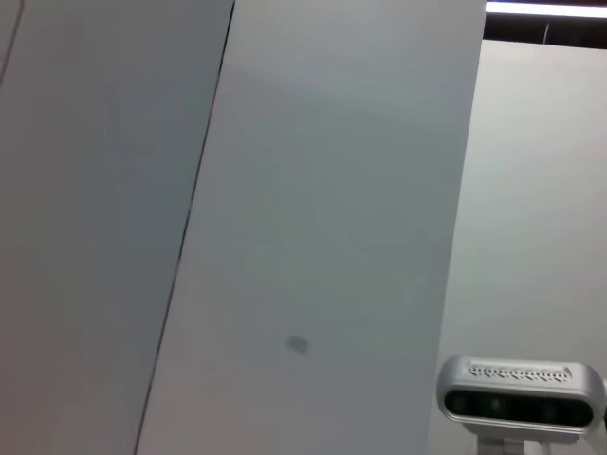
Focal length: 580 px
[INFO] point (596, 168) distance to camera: 228 cm
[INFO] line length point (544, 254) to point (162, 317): 179 cm
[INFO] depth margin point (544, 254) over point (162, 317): 138 cm
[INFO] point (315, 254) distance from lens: 86 cm
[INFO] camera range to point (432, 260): 85 cm
